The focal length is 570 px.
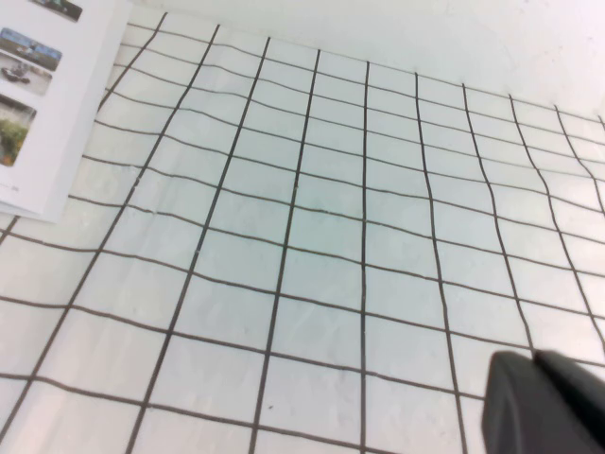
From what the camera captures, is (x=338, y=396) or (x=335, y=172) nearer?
(x=338, y=396)

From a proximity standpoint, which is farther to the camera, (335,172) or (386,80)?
(386,80)

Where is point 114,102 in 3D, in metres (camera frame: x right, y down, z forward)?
(-0.135, -0.099, 0.419)

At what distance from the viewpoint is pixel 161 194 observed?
1.172 feet

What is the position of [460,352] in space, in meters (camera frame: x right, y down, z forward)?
(0.090, 0.063, 0.322)

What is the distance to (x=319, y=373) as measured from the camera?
289mm

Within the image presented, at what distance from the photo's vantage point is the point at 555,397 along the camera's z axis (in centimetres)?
9.5

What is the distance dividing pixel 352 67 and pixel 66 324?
383mm

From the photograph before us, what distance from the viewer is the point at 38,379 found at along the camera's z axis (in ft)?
0.820

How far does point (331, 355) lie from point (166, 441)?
94 mm

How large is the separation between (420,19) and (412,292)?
30.9cm

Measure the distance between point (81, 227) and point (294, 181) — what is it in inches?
5.76

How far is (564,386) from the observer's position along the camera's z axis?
0.323ft

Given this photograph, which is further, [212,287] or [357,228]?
[357,228]

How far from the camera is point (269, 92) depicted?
48.3 cm

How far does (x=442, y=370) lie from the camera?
0.310 metres

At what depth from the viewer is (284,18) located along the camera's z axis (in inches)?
21.62

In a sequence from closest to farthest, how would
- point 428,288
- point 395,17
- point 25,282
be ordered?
point 25,282, point 428,288, point 395,17

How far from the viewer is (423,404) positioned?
29.1 centimetres

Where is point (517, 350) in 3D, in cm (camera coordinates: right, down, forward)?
(12.5, 6.4, 33.4)

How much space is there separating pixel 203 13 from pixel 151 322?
371 millimetres

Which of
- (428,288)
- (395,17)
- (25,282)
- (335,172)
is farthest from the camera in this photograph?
(395,17)

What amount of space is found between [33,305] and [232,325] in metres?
0.095
